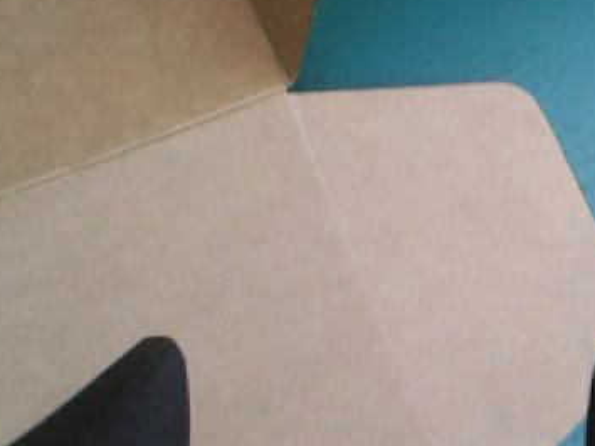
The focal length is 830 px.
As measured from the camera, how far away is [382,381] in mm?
328

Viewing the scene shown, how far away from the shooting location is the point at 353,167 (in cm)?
34.4

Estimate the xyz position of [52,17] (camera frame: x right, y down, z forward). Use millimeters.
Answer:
(-100, -85, 350)

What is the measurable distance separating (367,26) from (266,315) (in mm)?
132

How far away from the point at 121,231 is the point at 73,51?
7.8cm

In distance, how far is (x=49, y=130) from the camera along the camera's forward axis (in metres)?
0.340

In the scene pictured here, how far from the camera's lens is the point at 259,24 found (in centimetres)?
35.5

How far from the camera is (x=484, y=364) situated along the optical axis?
331 mm

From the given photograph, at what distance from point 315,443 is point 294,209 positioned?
0.091 meters

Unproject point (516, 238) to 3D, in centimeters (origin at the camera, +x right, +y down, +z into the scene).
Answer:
(9.2, 0.7, 34.2)

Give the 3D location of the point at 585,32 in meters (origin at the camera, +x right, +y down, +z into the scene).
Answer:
(0.129, -0.085, 0.361)

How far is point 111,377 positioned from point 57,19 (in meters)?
0.273

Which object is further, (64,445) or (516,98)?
(516,98)

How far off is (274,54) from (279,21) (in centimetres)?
2.4

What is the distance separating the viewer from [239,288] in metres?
0.332

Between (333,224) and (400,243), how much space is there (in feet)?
0.094

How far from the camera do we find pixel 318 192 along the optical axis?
1.120 feet

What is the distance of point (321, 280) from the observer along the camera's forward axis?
1.097 ft

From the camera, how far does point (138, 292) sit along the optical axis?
33.0cm

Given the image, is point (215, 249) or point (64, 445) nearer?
point (64, 445)
